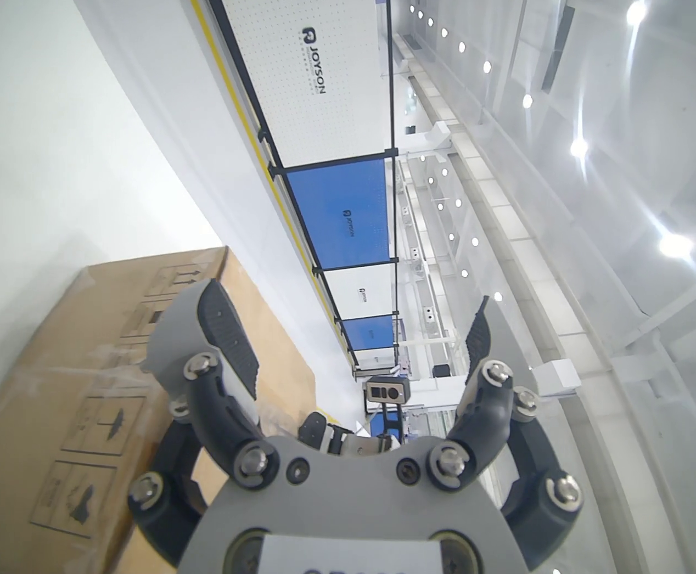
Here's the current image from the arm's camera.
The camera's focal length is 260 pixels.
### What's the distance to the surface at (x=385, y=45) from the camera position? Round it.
1.9 meters

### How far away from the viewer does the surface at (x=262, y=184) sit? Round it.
2.2 meters

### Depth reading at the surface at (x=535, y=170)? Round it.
5.3 meters

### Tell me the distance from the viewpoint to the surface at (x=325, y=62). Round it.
1.8 meters

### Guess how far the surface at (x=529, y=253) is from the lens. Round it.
5.5 meters

